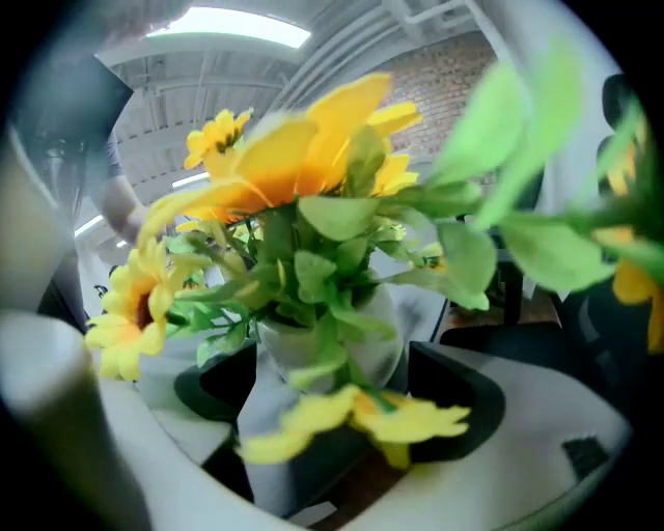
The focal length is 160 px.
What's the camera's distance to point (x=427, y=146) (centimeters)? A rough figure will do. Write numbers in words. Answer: one hundred fourteen centimetres
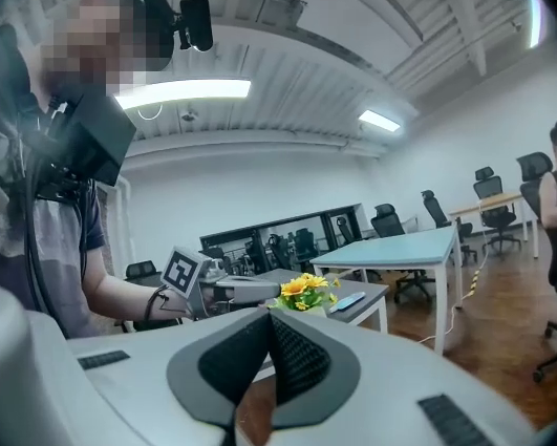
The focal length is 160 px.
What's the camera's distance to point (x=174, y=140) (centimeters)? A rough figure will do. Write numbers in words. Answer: one hundred forty-nine centimetres
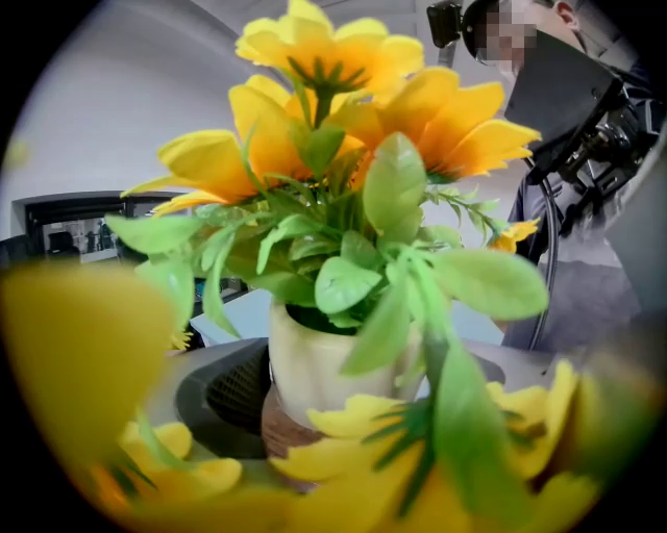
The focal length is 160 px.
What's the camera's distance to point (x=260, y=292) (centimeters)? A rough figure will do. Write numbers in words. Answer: seventy-one centimetres
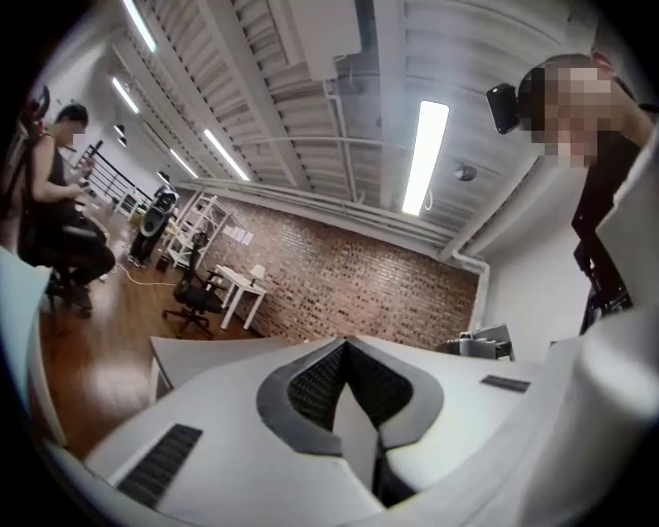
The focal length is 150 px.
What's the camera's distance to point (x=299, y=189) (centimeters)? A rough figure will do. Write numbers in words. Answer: two hundred seventy-six centimetres
